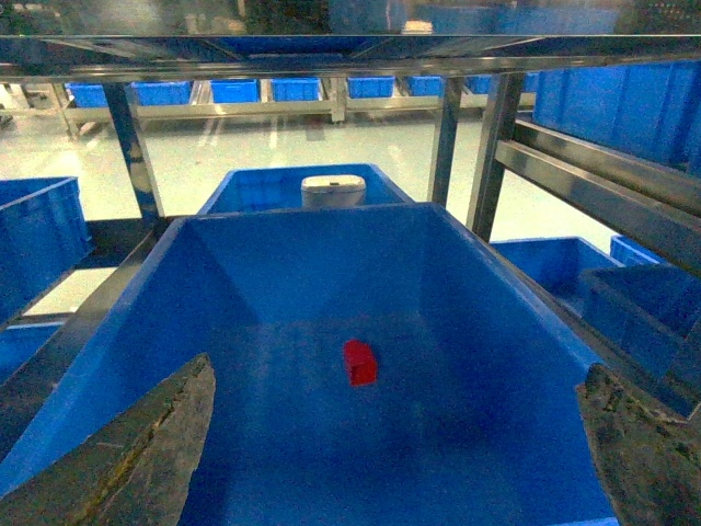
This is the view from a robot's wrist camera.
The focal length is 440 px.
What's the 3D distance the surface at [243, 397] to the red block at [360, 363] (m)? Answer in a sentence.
The estimated distance from the red block at [360, 363] to the surface at [243, 397] is 0.144 metres.
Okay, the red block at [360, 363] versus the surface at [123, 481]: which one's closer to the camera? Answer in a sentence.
Of the red block at [360, 363] and the surface at [123, 481], nearest the camera position is the surface at [123, 481].
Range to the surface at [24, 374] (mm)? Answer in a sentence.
The surface at [24, 374] lies at roughly 496 millimetres from the camera.
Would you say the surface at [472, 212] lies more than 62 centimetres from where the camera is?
Yes
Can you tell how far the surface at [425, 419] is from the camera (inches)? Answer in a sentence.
From where the picture was taken, the surface at [425, 419] is about 18.9 inches away.
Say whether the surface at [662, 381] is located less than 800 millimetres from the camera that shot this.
Yes
